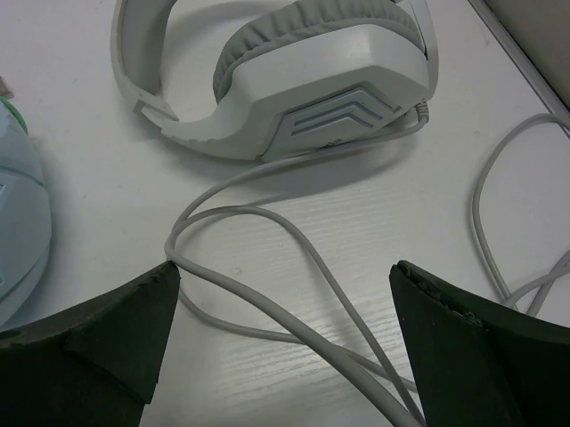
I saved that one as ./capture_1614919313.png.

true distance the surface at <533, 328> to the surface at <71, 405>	10.1 cm
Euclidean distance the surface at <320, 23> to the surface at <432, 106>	14.3 cm
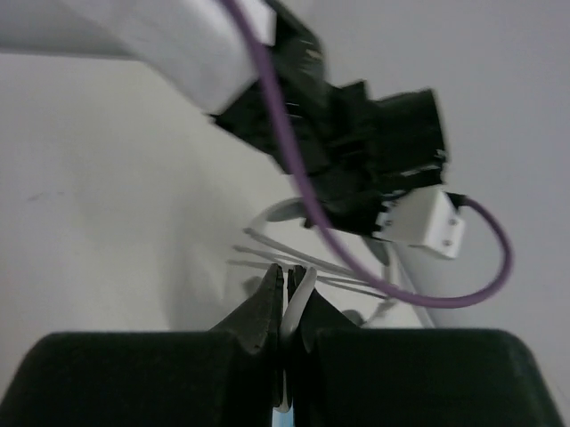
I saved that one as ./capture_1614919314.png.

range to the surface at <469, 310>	71.3 cm
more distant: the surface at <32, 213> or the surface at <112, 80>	The surface at <112, 80>
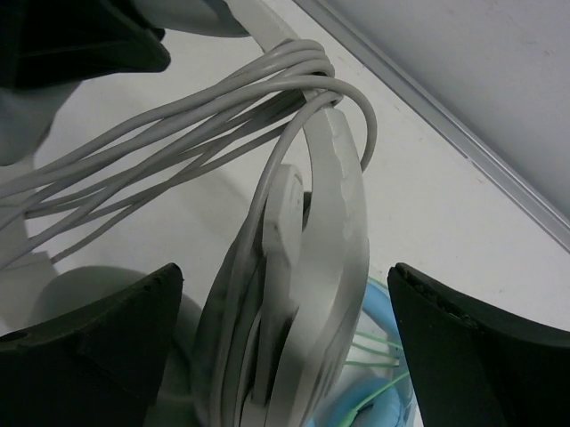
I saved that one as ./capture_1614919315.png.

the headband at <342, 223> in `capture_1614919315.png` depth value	12.0 cm
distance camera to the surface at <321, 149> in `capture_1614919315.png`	12.4 cm
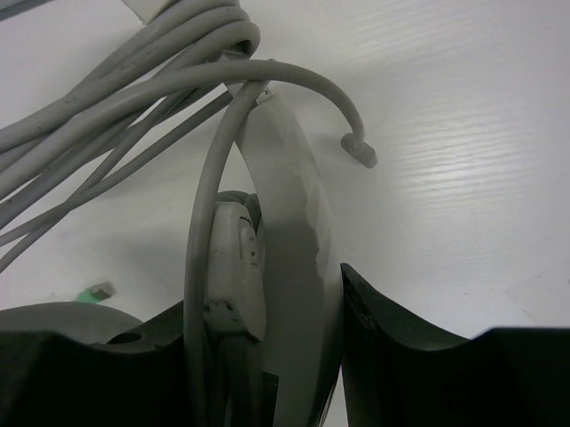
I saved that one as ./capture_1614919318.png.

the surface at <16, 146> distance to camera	8.1 cm
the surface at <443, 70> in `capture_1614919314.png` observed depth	66.3 cm
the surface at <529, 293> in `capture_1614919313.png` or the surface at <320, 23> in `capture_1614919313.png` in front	The surface at <320, 23> in `capture_1614919313.png`
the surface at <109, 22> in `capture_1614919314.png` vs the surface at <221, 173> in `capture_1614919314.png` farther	The surface at <221, 173> in `capture_1614919314.png`
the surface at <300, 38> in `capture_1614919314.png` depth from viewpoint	21.3 cm
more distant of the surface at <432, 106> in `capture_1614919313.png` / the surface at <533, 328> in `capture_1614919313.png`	The surface at <432, 106> in `capture_1614919313.png`
